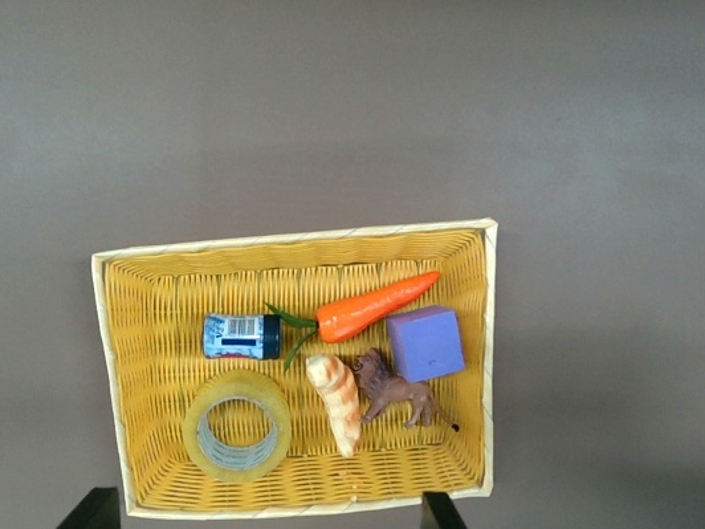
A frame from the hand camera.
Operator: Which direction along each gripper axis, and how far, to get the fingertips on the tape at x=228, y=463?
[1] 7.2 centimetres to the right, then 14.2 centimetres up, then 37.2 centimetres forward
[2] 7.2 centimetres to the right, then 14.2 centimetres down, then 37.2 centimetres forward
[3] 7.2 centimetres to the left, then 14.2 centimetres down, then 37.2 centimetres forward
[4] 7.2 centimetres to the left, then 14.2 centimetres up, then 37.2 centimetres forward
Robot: 3
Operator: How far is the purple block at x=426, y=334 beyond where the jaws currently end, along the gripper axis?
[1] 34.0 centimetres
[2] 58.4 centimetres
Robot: 1
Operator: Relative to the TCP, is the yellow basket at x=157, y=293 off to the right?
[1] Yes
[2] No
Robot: 2
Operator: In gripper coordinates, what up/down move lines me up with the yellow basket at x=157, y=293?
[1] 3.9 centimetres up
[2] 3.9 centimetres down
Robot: 1
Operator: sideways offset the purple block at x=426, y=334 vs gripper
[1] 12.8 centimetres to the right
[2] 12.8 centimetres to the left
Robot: 1
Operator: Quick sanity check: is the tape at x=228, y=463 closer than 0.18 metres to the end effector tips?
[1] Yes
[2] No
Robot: 2
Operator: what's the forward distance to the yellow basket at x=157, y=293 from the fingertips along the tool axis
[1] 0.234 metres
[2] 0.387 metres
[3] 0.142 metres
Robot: 2
